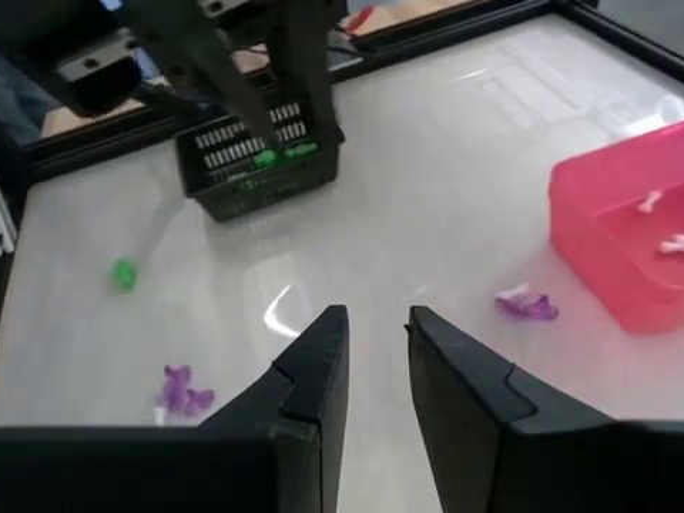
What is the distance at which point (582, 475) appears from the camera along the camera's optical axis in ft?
0.148

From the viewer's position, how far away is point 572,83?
0.516 m

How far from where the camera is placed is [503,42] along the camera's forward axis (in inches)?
23.65

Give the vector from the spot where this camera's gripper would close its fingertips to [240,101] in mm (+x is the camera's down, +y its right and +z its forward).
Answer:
(-80, -52, 76)

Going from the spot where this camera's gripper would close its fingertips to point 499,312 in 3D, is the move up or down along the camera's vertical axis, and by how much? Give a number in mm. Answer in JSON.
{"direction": "down", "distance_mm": 24}

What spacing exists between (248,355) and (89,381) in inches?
5.17

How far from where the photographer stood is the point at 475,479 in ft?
0.228

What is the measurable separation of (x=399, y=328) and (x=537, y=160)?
0.226 meters

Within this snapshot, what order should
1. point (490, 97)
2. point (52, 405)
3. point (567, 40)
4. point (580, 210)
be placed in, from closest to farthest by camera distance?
point (580, 210), point (52, 405), point (490, 97), point (567, 40)

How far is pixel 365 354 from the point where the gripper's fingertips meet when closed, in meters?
0.238

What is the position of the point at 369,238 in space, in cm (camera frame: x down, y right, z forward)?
(-1.6, 2.5, 41.4)

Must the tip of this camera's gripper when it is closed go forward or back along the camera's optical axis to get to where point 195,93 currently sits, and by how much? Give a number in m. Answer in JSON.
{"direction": "forward", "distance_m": 0.110}

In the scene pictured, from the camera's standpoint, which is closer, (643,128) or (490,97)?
(643,128)

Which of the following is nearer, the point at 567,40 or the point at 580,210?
the point at 580,210

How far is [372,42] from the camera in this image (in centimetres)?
62.6

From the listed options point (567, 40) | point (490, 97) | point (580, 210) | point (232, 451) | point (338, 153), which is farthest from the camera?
point (567, 40)

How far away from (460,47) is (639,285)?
44.0 cm

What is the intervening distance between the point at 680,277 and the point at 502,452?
0.355m

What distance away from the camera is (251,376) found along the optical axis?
1.133 ft

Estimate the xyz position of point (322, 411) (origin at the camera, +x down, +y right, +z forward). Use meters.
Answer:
(0.021, -0.003, 0.062)

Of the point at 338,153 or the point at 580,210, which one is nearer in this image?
the point at 580,210

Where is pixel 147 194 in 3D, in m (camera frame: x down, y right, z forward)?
(-0.069, -0.216, 0.517)

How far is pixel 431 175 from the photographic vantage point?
1.492 feet

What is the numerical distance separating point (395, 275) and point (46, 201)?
432 millimetres

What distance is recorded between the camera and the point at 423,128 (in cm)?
50.8

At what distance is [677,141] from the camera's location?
360 mm

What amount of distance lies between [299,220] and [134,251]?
0.168 metres
